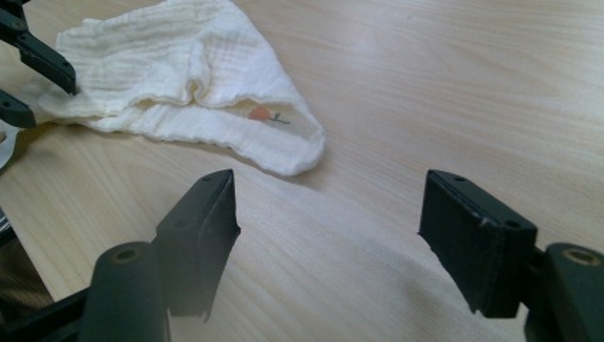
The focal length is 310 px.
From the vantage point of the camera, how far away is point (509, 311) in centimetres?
7.0

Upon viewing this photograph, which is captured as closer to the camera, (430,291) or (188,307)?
(188,307)

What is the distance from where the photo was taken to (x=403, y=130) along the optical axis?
0.559 ft

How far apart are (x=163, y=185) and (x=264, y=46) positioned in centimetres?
12.9

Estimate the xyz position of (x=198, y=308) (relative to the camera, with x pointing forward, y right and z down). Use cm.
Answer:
(6.9, -2.3, 3.1)

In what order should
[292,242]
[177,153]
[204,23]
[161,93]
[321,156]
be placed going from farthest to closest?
[204,23]
[161,93]
[177,153]
[321,156]
[292,242]

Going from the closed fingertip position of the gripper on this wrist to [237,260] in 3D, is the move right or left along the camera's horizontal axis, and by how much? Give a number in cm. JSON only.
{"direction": "left", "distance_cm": 3.9}

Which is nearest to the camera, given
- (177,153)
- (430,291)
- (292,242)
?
(430,291)

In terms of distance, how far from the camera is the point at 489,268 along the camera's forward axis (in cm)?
6.8

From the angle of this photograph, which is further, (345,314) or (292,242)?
(292,242)

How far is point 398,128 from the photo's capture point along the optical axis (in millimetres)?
172

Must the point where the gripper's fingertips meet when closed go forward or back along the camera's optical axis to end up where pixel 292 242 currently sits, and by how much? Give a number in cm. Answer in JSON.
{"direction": "forward", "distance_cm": 3.2}

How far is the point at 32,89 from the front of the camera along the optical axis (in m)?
0.28

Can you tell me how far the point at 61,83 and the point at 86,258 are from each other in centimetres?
14.6

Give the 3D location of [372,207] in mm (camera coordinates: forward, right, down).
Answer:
(147, 34, 17)

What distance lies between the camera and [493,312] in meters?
0.07

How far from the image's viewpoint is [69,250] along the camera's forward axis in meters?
0.17

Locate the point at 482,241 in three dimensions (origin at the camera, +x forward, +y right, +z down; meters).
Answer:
(0.070, 0.041, 0.016)

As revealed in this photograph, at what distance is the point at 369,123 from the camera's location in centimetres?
17.8

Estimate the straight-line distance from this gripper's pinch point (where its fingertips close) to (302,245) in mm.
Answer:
42

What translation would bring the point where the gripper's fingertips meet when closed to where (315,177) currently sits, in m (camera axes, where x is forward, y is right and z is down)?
(0.051, -0.001, -0.003)

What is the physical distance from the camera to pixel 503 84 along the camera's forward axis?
0.575 feet

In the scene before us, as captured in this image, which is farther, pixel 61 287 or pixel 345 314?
pixel 61 287

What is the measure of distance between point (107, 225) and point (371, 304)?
0.15 meters

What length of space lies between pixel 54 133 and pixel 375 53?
0.24 meters

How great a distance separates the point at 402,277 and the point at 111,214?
159mm

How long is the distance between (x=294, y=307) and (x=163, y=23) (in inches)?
9.74
